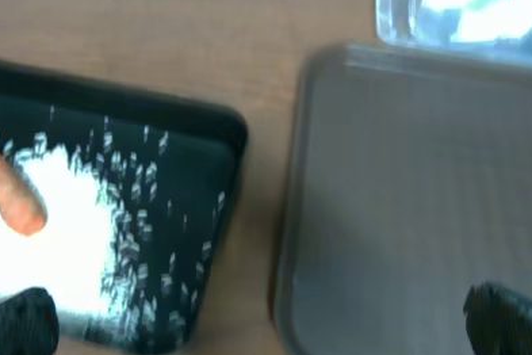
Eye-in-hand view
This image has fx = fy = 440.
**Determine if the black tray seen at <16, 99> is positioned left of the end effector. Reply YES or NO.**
YES

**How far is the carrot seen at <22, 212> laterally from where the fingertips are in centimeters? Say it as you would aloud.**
sixteen centimetres left

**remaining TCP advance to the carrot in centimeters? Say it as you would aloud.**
eighteen centimetres

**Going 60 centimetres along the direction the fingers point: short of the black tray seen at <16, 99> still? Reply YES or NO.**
NO

